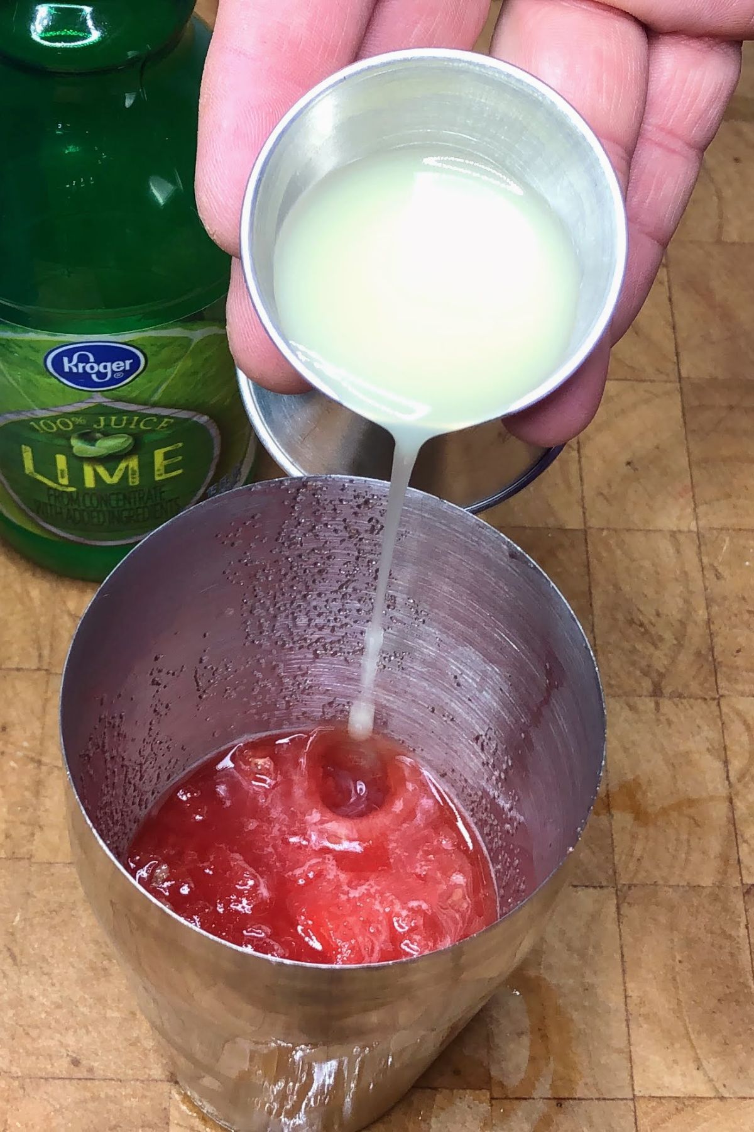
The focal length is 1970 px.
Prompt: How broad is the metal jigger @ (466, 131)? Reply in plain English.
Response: Best guess: 1.7 in.

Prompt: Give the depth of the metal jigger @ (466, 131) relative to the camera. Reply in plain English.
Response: It's roughly 9.1 in from the lens.

